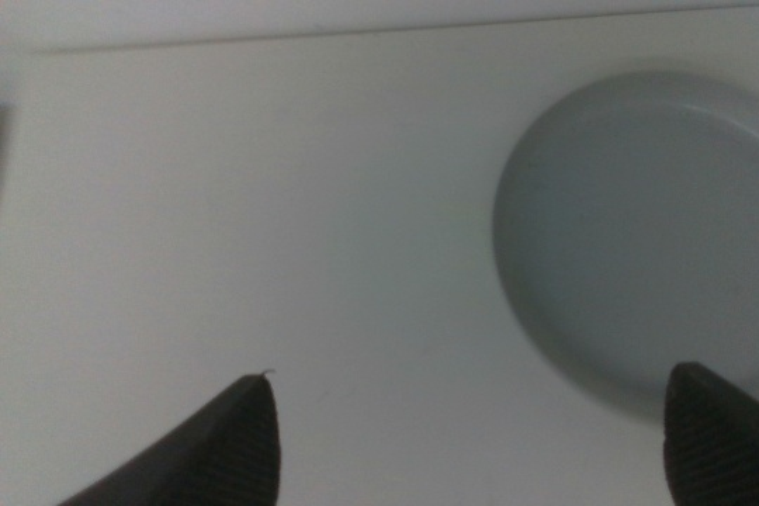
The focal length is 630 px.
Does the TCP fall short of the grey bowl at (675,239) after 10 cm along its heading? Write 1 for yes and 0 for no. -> 1
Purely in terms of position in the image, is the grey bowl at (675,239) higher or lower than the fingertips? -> In the image, the grey bowl at (675,239) appears higher than the fingertips.
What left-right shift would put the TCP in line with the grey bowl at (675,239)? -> Laterally, the grey bowl at (675,239) lies away from the gripper tips by 11.7 cm to the right.
